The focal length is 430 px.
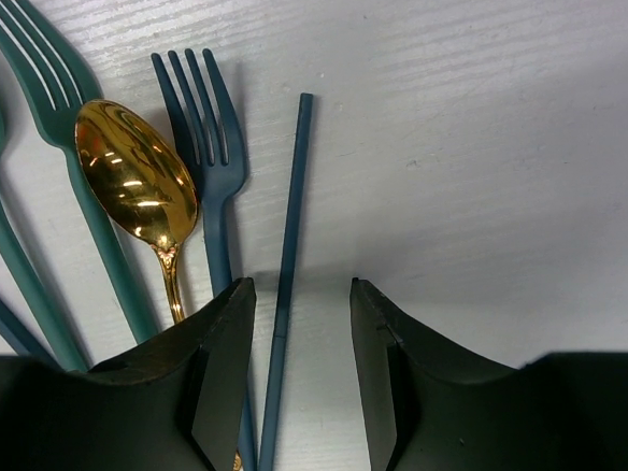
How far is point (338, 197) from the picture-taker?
139 millimetres

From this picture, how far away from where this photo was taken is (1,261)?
0.513 feet

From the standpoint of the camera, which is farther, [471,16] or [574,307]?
[574,307]

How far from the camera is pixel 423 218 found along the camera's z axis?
0.140 m

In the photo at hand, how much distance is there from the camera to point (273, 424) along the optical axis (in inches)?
6.69

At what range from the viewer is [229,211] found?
0.143 m

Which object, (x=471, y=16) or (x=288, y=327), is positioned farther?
(x=288, y=327)

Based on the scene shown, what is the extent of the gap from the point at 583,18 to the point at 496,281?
0.267 ft

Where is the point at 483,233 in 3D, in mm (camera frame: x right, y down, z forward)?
(55, -1, 140)

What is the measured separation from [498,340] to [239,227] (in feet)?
0.328

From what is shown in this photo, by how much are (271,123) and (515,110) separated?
0.074 metres

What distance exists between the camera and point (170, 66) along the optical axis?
0.421ft

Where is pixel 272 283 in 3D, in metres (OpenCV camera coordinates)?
(-0.015, 0.017, 0.151)

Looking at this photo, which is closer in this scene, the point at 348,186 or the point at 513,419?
the point at 513,419

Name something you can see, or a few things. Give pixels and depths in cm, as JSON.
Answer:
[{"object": "blue-grey fork", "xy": [222, 177], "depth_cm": 13.6}, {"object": "blue-grey chopstick", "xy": [290, 210], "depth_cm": 14.0}, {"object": "teal fork", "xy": [57, 93], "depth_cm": 12.4}, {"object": "gold spoon", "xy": [138, 177], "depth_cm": 12.0}]

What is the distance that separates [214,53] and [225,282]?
0.246ft

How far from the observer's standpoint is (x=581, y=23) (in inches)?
4.63

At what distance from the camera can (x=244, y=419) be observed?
0.553 ft
